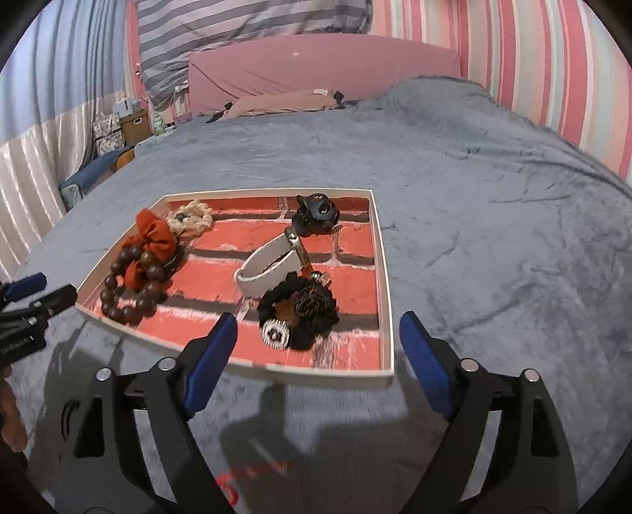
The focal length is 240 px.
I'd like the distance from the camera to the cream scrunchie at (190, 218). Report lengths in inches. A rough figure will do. It's 12 inches away.
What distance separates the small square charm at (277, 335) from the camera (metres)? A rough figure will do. 0.17 metres or so.
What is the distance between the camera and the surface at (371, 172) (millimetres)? Around 442 millimetres.
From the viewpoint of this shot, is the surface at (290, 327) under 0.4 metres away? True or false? true
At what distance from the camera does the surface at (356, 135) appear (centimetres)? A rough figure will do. 67 centimetres from the camera.
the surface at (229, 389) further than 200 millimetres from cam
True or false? false
